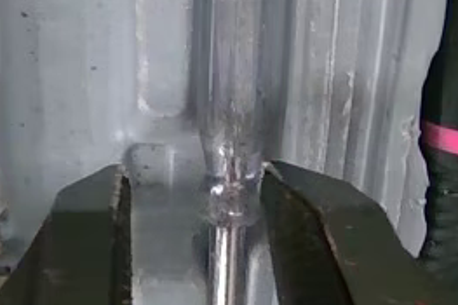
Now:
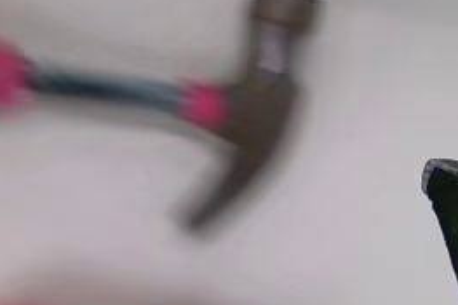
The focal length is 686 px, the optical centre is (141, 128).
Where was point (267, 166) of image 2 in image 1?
out of view
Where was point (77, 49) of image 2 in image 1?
out of view
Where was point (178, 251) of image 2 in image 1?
out of view
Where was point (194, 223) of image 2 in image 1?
out of view
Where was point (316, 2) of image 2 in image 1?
out of view
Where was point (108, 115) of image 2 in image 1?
out of view
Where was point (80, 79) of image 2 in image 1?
out of view
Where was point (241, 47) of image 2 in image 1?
out of view
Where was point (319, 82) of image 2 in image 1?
out of view
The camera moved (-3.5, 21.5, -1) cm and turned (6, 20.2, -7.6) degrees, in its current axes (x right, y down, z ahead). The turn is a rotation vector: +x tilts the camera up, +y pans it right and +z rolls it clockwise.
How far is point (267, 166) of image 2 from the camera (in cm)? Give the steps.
Same point in image 1: out of view, so can't triangulate
Depth ~ 19.0 cm
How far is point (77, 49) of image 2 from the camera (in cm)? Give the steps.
Same point in image 1: out of view, so can't triangulate
Depth ~ 17.1 cm
